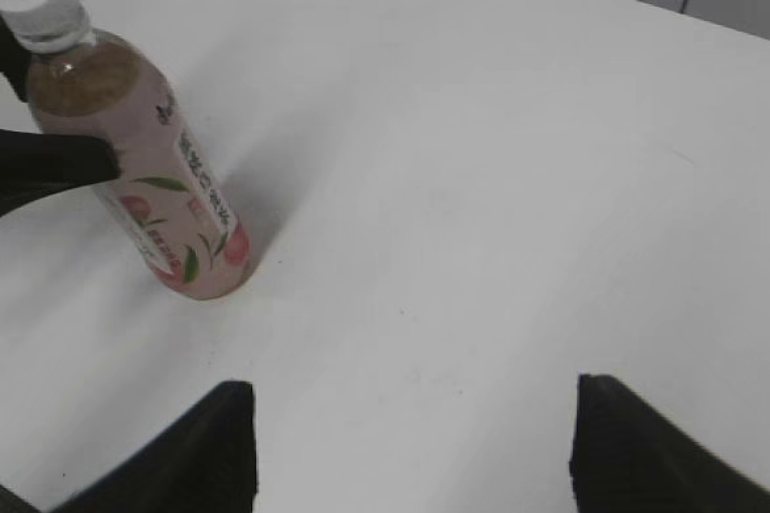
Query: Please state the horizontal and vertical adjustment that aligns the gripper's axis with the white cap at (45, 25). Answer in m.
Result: 0.145 left and 0.062 up
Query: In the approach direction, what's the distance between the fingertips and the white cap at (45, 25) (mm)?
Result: 185
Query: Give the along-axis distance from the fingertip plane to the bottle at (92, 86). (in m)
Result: 0.201
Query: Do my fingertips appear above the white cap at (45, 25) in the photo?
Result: no
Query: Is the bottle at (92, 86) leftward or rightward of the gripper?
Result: left
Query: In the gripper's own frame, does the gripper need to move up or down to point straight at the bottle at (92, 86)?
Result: up
